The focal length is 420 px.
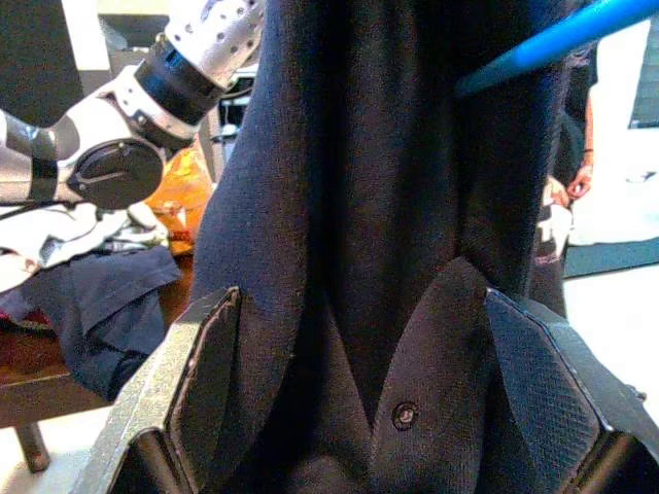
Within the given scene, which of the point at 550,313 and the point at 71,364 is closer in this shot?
the point at 550,313

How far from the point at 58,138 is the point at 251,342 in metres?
0.279

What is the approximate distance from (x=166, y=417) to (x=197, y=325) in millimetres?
21

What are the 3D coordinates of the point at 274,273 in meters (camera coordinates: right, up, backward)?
(-0.015, -0.008, -0.109)

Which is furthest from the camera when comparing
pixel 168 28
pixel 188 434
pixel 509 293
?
pixel 168 28

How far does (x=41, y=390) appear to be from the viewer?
0.525 metres

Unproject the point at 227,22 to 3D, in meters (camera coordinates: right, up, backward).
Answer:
(-0.068, 0.145, -0.271)

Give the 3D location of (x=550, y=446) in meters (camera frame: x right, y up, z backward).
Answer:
(0.040, -0.037, -0.073)

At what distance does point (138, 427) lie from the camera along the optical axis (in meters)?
0.063

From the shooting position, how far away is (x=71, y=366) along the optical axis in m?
0.524

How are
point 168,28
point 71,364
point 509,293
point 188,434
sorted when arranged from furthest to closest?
point 71,364
point 168,28
point 509,293
point 188,434

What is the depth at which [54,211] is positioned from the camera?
61.7cm

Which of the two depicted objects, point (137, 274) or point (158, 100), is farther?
point (137, 274)

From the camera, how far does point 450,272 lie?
0.116m

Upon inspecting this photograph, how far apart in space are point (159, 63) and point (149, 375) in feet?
0.908

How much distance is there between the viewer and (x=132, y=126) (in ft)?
0.994

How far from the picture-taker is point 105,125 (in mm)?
297

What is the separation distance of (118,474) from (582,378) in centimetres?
7.7

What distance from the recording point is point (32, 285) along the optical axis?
1.768ft

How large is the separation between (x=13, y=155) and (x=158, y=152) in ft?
0.297

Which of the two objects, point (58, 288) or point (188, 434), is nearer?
point (188, 434)

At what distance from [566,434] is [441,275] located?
5.4 centimetres

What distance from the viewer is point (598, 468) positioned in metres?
0.064
